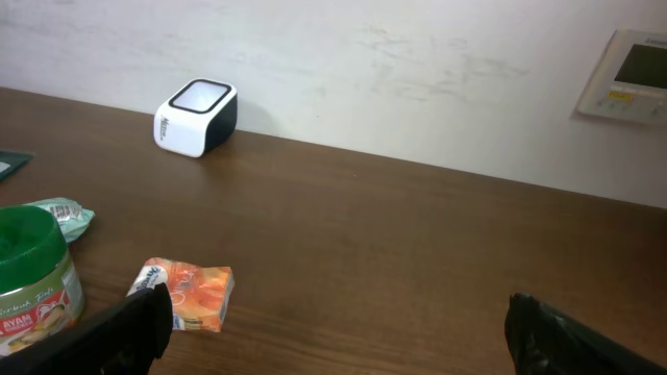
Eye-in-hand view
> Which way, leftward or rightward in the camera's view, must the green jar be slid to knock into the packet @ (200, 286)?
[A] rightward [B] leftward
A
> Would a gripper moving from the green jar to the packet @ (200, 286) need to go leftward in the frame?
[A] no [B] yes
A
